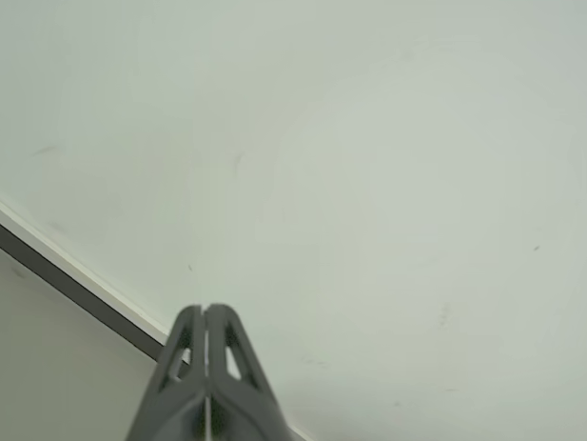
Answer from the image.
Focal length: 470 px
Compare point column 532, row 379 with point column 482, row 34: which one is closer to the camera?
point column 482, row 34
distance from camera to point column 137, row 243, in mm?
698
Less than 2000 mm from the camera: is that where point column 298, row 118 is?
yes
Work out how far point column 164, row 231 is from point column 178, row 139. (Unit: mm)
146
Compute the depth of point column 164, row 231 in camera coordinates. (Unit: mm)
693
